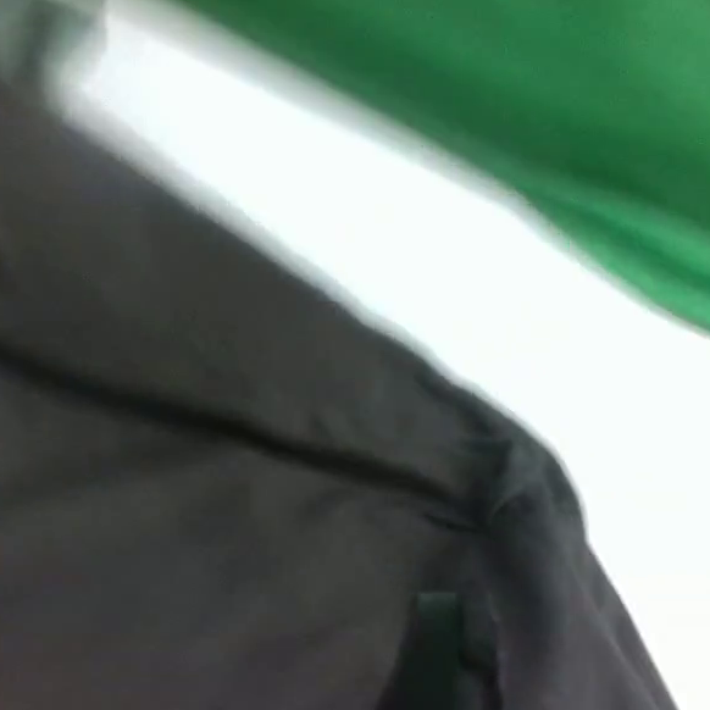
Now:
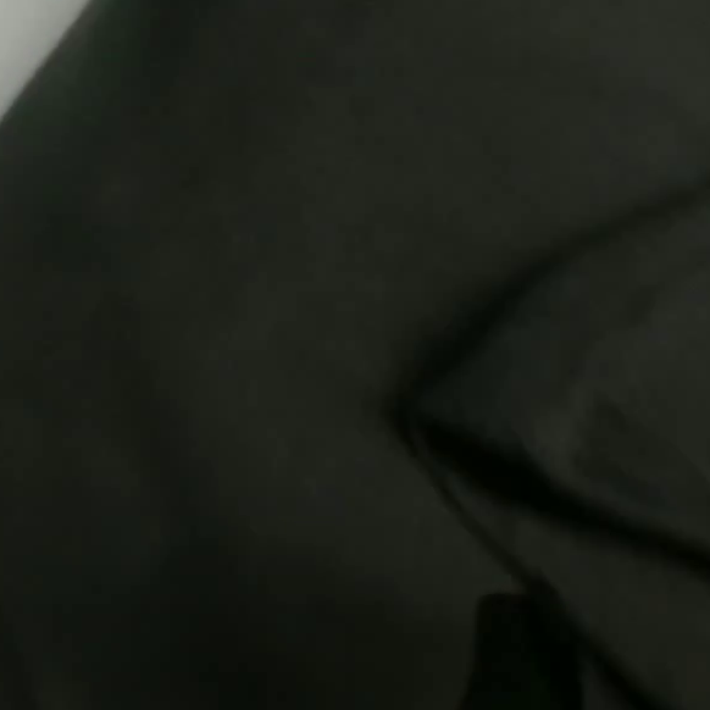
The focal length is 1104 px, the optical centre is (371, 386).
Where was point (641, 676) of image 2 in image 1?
out of view
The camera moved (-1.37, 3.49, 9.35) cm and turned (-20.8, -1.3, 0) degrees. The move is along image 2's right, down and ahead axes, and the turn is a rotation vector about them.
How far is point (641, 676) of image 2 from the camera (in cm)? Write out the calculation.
Match in image 1: out of view, so can't triangulate
Depth: about 25.2 cm
